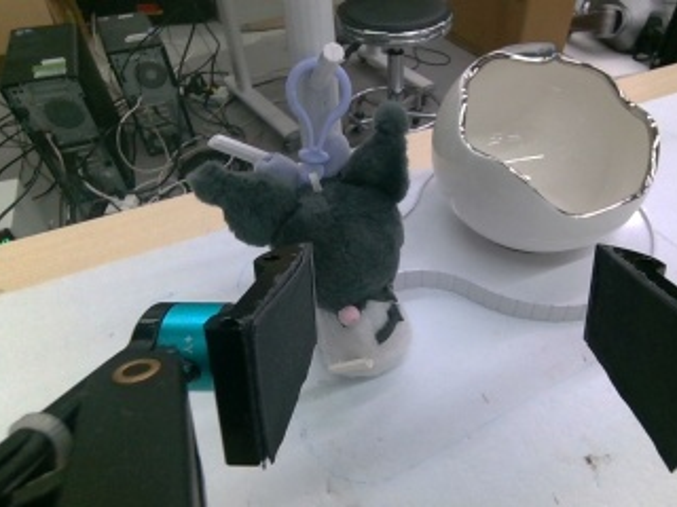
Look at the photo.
**Question:** Is the white eggshell-shaped bowl at (x=546, y=142) too wide to fit in the gripper, which opens to 200 mm?
[A] Yes
[B] No
**Answer:** B

**Question:** With the plush toy as the goal, is the required motion of the white eggshell-shaped bowl at (x=546, y=142) to the left or to the right in the image?
[A] right
[B] left
**Answer:** B

**Question:** Would you say the plush toy is farther from the viewer than the white eggshell-shaped bowl at (x=546, y=142), or closer to the viewer?
[A] closer
[B] farther
**Answer:** A

